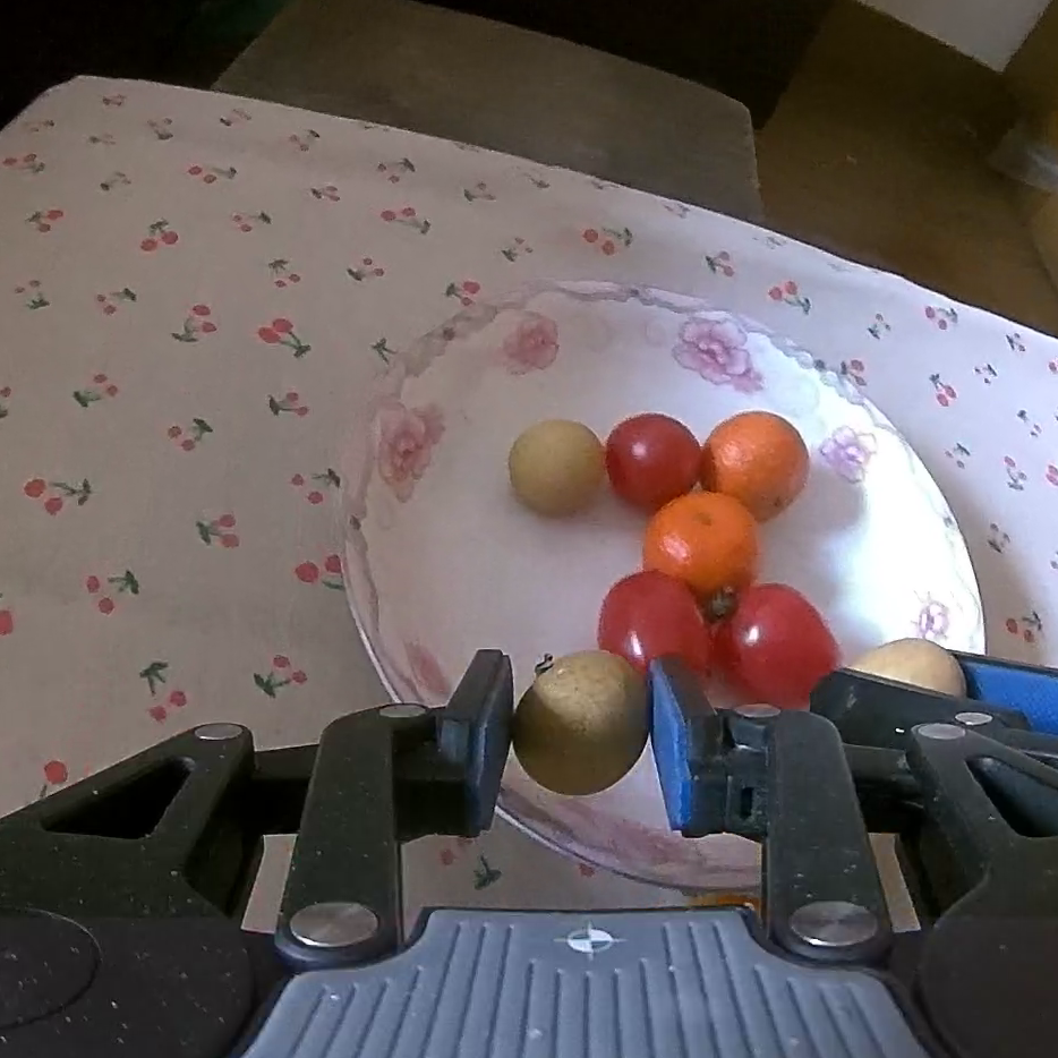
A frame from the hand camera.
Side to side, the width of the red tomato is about 0.028 meters.
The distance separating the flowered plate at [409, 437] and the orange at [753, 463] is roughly 0.098 meters.
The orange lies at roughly 0.243 meters from the camera.
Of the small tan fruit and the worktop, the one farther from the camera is the worktop.
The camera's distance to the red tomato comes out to 0.238 meters.
